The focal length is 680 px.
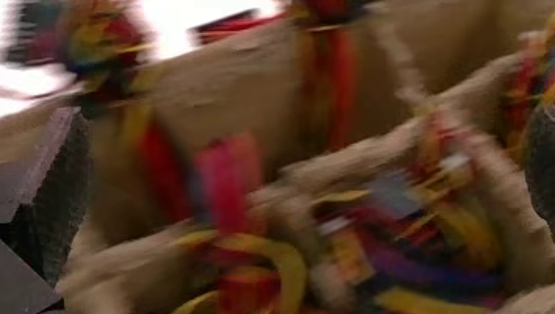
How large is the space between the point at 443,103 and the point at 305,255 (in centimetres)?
10.9

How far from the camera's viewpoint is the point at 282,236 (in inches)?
11.79

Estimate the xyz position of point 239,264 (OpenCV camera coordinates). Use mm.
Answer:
(-15, 43, 280)

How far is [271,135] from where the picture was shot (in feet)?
1.267

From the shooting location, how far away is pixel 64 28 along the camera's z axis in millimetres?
269

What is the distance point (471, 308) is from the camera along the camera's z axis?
268 mm

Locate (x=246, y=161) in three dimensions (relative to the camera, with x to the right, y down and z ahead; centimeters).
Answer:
(-1.3, 0.1, 27.7)

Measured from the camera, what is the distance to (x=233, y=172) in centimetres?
27.3

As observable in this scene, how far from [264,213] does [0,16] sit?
0.608 metres

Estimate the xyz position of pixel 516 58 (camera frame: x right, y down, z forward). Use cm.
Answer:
(12.9, -5.4, 36.8)

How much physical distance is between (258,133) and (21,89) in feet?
1.366

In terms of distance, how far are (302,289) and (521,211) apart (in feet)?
0.319

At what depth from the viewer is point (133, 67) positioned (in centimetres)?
30.1

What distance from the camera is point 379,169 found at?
33.0 cm

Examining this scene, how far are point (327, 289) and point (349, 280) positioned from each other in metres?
0.015

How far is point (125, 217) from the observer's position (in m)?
0.364

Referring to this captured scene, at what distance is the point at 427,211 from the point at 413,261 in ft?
0.122

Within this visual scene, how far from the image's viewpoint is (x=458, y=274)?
27.0 cm
